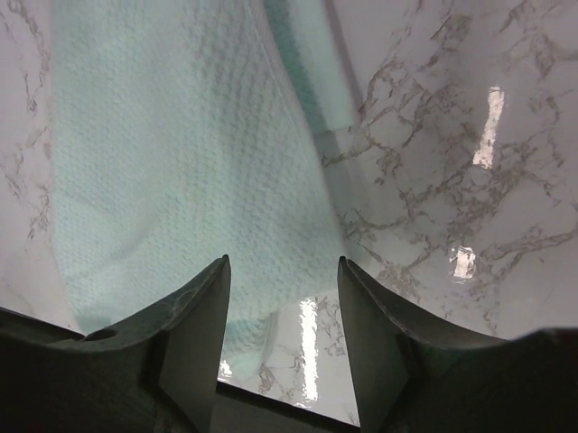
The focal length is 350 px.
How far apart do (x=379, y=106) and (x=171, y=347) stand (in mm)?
122

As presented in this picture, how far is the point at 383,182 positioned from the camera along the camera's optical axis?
15.9 centimetres

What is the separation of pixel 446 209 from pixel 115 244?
8.06 inches

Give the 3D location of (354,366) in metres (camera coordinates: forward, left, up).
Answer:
(0.118, -0.022, -0.050)

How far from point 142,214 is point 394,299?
0.536ft

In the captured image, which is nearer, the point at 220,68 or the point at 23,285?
the point at 220,68

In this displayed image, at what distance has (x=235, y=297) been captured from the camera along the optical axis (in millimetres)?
196

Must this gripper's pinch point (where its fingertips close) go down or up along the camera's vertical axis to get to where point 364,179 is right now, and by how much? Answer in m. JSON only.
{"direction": "up", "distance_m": 0.038}

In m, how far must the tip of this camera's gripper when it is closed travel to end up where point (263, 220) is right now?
0.034

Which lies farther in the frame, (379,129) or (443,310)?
(443,310)

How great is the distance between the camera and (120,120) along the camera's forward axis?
7.66 inches

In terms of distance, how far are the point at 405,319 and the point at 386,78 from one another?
0.101 metres

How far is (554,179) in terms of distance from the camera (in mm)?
134

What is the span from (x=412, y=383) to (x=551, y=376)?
3.1cm

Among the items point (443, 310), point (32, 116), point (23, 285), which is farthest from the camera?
point (23, 285)

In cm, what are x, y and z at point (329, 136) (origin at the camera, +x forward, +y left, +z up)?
(16.1, -1.9, 3.7)

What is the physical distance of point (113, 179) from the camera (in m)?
0.213

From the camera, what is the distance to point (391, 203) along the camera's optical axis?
0.162 metres

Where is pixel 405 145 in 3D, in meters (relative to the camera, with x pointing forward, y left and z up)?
(0.150, -0.050, 0.031)

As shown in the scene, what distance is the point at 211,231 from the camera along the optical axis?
0.188 metres

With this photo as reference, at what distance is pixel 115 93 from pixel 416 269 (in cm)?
18.2

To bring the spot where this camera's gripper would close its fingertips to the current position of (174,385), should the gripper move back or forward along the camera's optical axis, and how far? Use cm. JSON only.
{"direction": "back", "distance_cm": 7.1}

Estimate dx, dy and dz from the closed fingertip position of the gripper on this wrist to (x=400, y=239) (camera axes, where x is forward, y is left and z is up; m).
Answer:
(0.018, -0.055, 0.010)

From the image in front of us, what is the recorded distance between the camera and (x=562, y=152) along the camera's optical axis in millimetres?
130

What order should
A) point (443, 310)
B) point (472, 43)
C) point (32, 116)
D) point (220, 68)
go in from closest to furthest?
point (472, 43) → point (220, 68) → point (443, 310) → point (32, 116)

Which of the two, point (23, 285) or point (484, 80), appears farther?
point (23, 285)

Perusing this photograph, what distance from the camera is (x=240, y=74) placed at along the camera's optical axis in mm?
149
